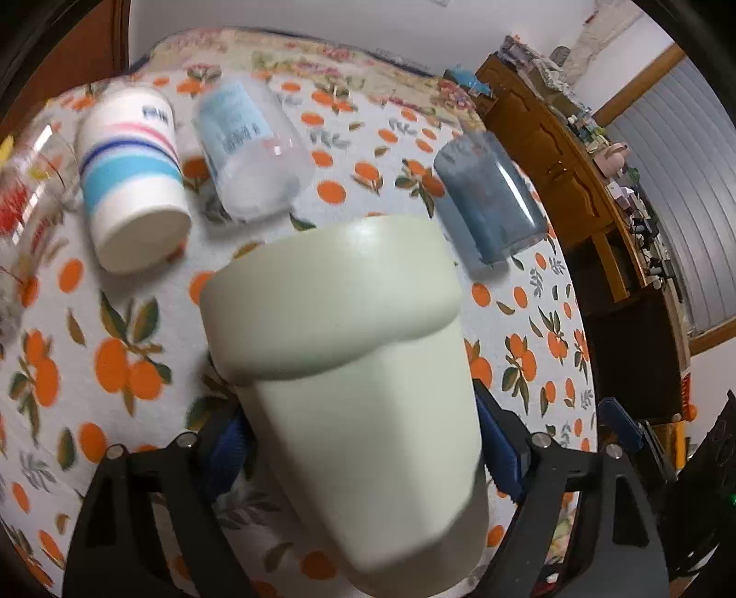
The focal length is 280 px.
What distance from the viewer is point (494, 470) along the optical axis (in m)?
0.07

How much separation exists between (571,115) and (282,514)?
203.3 centimetres

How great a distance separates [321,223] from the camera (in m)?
0.17

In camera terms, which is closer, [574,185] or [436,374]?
[436,374]

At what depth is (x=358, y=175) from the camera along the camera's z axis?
199 mm

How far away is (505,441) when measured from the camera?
2.80 inches

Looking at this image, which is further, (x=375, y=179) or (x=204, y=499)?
(x=375, y=179)

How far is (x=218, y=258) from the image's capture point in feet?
0.45

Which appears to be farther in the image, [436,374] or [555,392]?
[555,392]

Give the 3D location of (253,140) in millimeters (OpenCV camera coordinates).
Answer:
(-53, -78, 108)

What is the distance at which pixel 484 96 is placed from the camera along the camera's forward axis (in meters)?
1.31

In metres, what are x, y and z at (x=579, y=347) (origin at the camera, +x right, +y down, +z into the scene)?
(0.251, 0.049, 0.260)

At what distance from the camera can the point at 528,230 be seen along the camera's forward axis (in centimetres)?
17.7

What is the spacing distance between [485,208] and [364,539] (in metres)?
0.21

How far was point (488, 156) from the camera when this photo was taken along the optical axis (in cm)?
18.4

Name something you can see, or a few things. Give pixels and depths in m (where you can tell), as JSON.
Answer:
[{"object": "pale green plastic cup", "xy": [350, 368], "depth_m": 0.061}, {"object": "striped cup", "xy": [134, 180]}]

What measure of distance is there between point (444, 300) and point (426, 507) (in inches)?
2.35

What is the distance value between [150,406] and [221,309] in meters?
0.09
